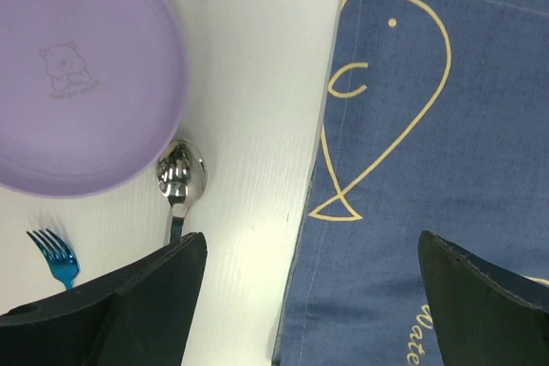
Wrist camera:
The left/right gap between the gripper fingers and the blue cloth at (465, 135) measures fourteen centimetres to the right.
The left/right gap between the gripper fingers and the spoon measures eleven centimetres to the left.
The left/right gap between the gripper fingers and the fork measures twenty-two centimetres to the left.
The left/right gap between the gripper fingers and the purple bear-printed plate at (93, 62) measures seventeen centimetres to the left.
The depth of the purple bear-printed plate is twenty-nine centimetres.
The gripper's remaining advance to be level with the fork is eight centimetres.
